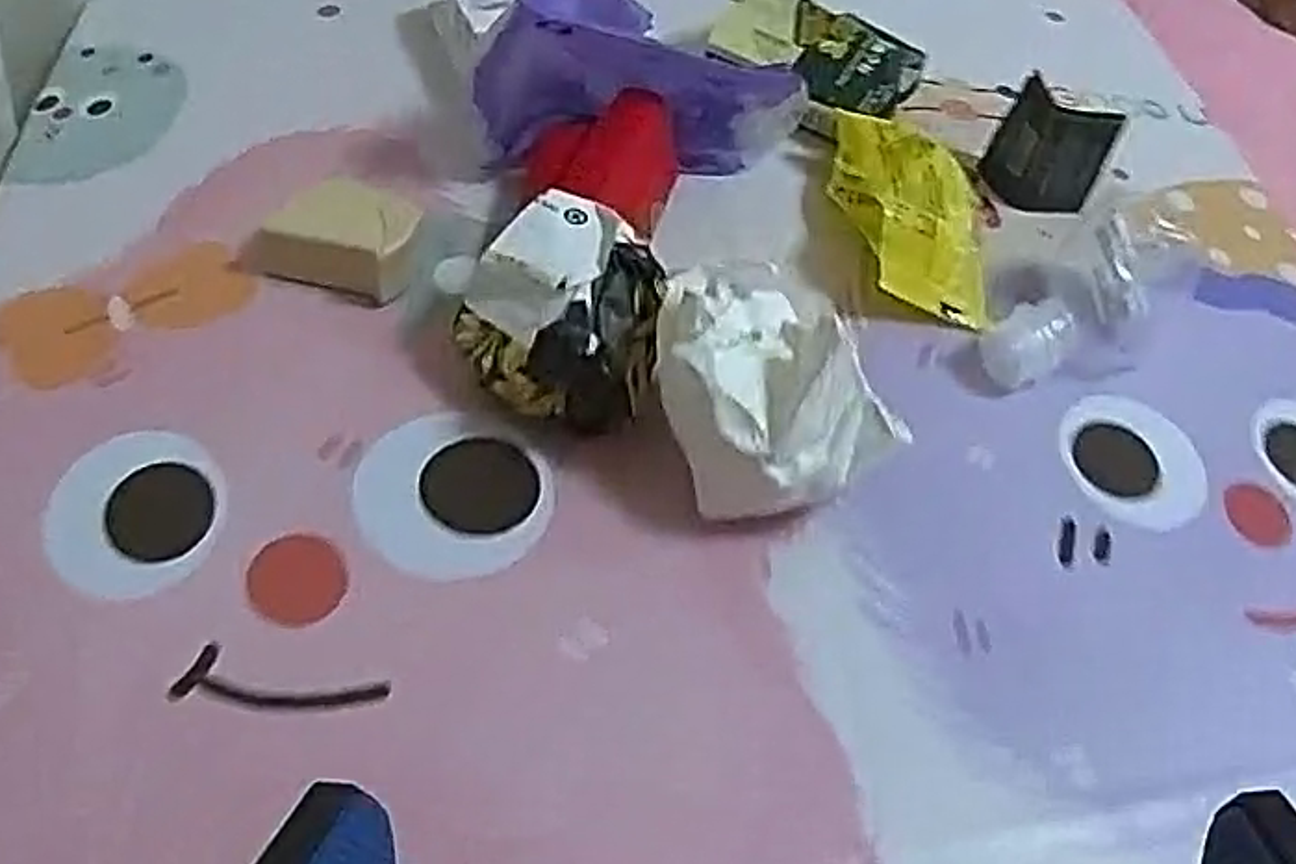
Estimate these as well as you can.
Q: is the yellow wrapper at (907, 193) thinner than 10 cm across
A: yes
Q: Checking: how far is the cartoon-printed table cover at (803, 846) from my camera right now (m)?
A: It's roughly 0.396 m from the lens.
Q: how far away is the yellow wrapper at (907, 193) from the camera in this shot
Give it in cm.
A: Looks like 57.4 cm.
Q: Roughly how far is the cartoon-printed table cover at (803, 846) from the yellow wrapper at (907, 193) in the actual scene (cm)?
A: About 33.8 cm apart.
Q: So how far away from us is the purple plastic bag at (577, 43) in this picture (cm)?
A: Maybe 52.7 cm.
